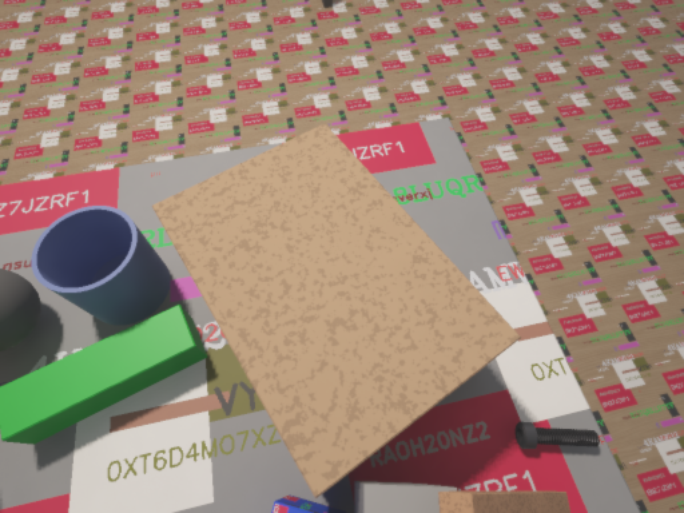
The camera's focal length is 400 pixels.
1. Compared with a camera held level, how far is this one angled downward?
61°
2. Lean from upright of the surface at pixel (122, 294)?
1°
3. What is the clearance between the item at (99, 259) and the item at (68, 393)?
0.016 m
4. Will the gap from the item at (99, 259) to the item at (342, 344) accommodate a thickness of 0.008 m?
yes
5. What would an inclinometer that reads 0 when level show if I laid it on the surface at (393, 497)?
0°
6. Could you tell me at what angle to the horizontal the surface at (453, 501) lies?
39°
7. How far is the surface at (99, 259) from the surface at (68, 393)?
0.102 m
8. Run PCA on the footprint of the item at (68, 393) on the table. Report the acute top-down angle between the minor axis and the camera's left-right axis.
60°
